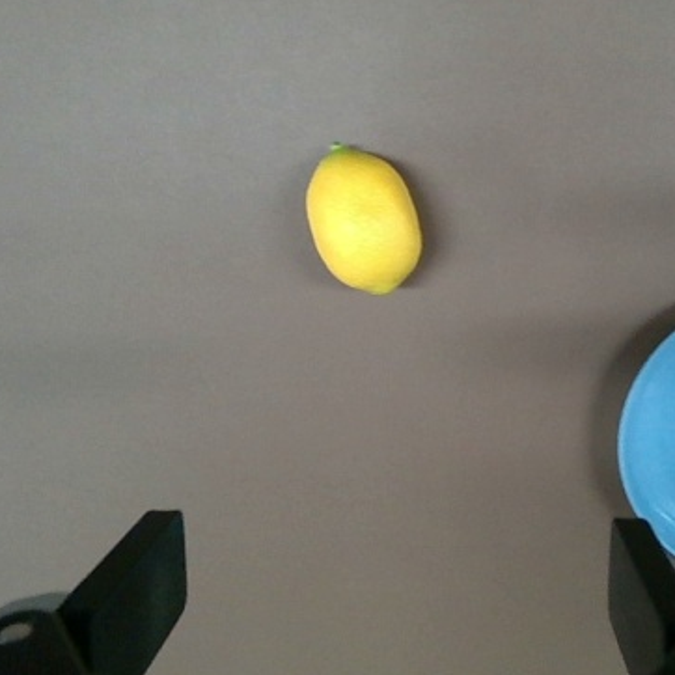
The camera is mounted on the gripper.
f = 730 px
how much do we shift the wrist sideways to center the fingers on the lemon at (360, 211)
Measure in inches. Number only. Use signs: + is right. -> -1.4
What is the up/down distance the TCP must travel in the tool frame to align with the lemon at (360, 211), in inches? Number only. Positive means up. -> +3.1
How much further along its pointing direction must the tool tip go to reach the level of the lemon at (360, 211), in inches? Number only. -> 9.8
